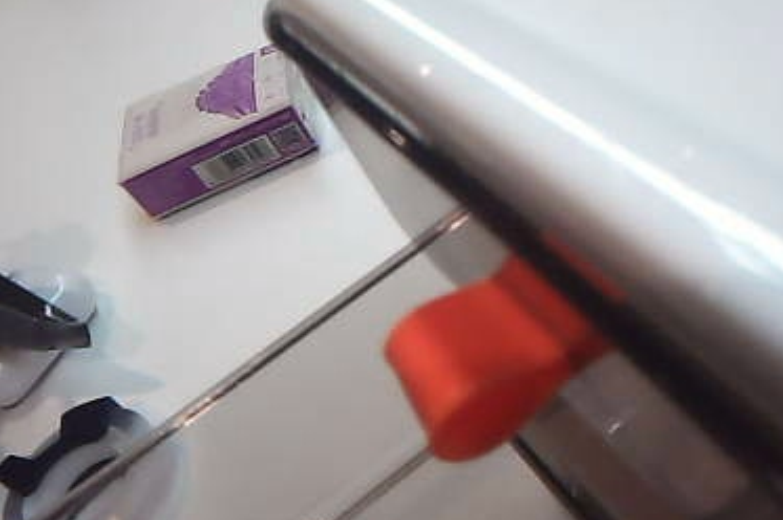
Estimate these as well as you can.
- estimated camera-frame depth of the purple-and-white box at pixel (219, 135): 0.367 m.
